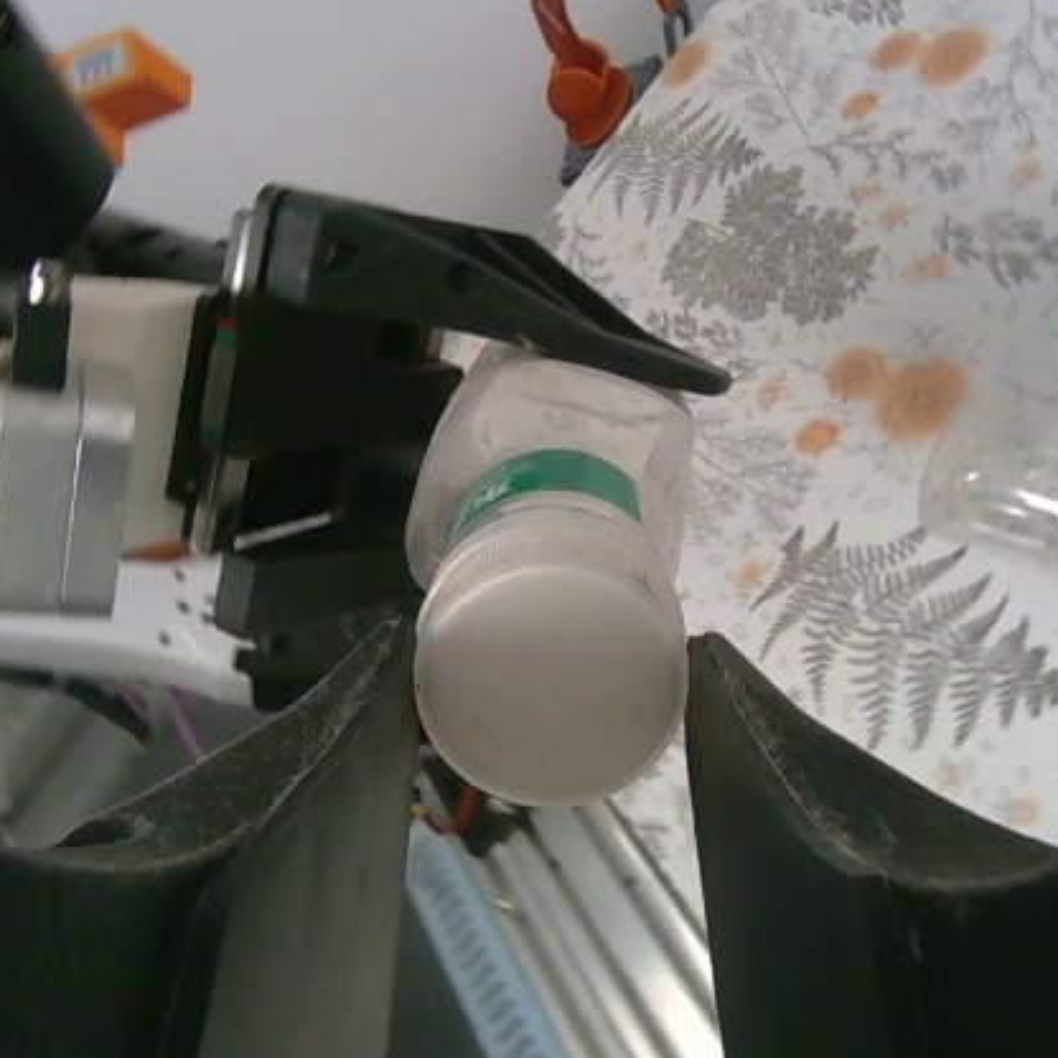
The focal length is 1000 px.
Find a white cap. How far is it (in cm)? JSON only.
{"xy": [553, 629], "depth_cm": 14.1}
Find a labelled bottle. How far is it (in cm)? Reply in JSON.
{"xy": [548, 509], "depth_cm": 15.6}
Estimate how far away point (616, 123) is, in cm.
82.1
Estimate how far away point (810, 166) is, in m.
0.603
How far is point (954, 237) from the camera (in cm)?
51.7
